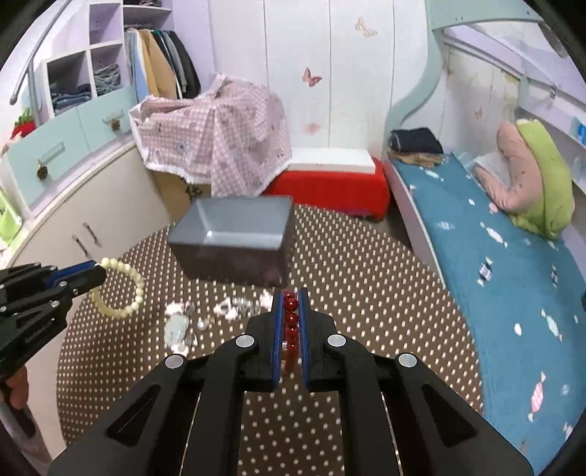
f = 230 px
### What is the distance between the camera and the spot at (327, 329) in cm? Reply in plain English.
From the viewpoint of this photo, the spot at (327, 329) is 8.2 centimeters away.

### Which has the lower depth value, the spot at (282, 80) or the spot at (399, 348)? Reply in plain English.
In this photo, of the spot at (282, 80) and the spot at (399, 348), the one closer to the camera is the spot at (399, 348).

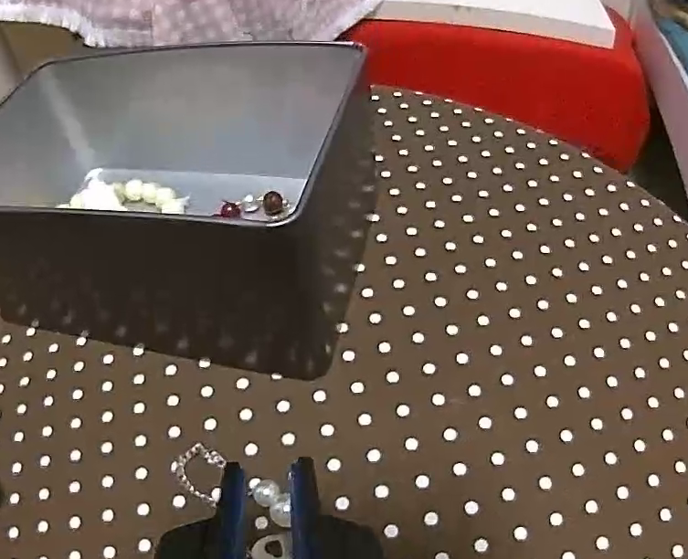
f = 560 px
### What is the distance between the camera and the spot at (422, 360) in cm? Reply in plain English.
From the viewpoint of this photo, the spot at (422, 360) is 18.5 centimeters away.

### Which has the lower depth value, the red stool at (502, 77) or the grey metal box at (164, 281)? Reply in plain English.
In this photo, of the red stool at (502, 77) and the grey metal box at (164, 281), the one closer to the camera is the grey metal box.

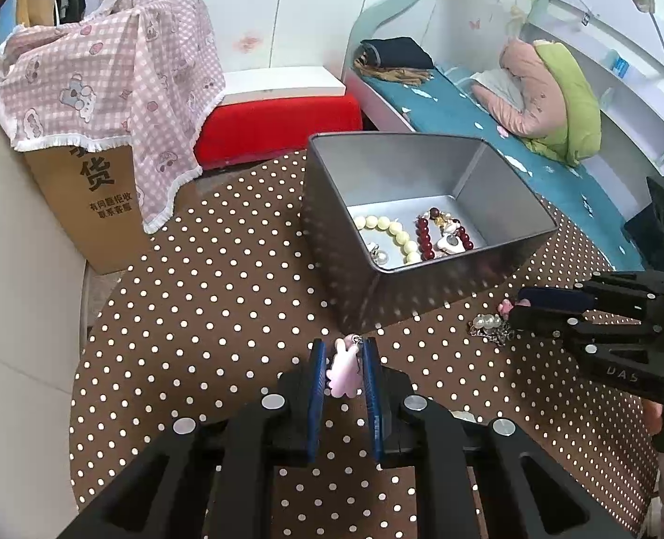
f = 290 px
### What is the distance between the camera and the pink bunny charm at (344, 367) in cm? Reply in plain English.
From the viewpoint of this photo, the pink bunny charm at (344, 367) is 11.8 centimeters away.

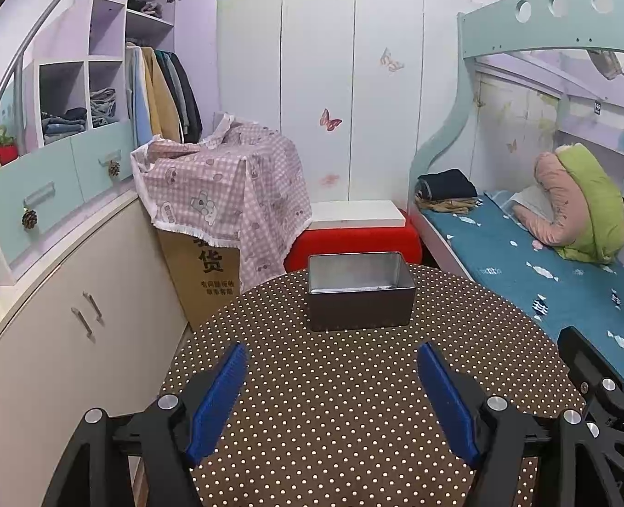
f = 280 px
### What is the distance between the camera and the spot at (331, 159) in cm? Reply in plain English.
From the viewpoint of this photo, the spot at (331, 159) is 163.7 centimeters away.

